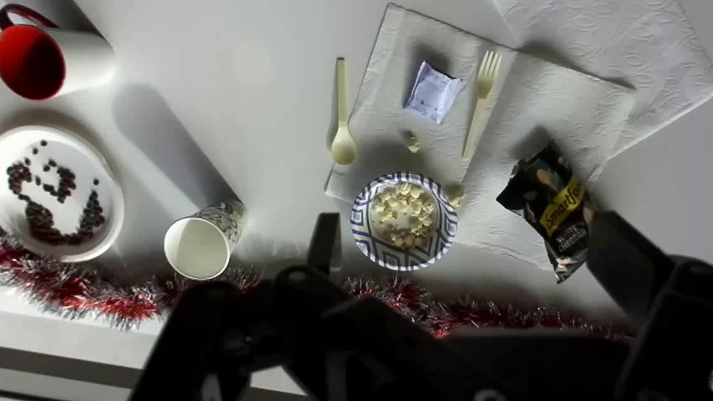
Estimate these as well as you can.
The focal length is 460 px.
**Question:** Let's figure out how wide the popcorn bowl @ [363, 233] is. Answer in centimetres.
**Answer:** 14.5 centimetres

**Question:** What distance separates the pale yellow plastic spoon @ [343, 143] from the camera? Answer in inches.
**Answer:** 25.9 inches

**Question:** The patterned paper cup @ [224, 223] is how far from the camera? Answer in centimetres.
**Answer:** 62.1 centimetres

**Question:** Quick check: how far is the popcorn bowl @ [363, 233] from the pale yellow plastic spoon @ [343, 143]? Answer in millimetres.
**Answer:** 132 millimetres

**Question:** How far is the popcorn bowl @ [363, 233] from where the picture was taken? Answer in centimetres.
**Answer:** 66.5 centimetres

